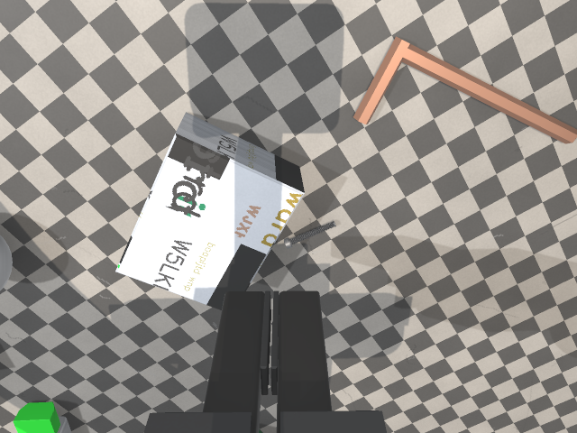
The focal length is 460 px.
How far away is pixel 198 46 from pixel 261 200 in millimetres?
61

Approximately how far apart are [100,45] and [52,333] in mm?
144

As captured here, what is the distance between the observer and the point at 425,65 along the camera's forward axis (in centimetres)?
17.1

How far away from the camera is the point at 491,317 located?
9.46 inches

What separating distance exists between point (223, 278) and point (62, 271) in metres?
0.082

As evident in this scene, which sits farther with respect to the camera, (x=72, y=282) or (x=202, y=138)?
(x=72, y=282)

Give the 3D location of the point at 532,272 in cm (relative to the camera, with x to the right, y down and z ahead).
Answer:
(12.0, 2.8, 22.8)

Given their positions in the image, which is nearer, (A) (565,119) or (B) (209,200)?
(B) (209,200)

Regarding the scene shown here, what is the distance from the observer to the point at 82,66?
0.560 feet

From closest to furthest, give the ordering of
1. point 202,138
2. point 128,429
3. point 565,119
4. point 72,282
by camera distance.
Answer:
point 202,138
point 565,119
point 72,282
point 128,429

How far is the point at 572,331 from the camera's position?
0.248 m

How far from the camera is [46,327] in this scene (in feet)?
0.749

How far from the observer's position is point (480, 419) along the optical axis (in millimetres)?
279

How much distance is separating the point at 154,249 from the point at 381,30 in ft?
0.388

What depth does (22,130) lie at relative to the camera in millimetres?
181

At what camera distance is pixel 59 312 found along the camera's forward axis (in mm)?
224

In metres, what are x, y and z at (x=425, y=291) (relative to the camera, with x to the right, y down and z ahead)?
(0.068, 0.037, 0.230)

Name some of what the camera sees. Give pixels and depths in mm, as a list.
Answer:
- box [211, 214]: 172 mm
- bolt [308, 234]: 207 mm
- hex key [459, 83]: 175 mm
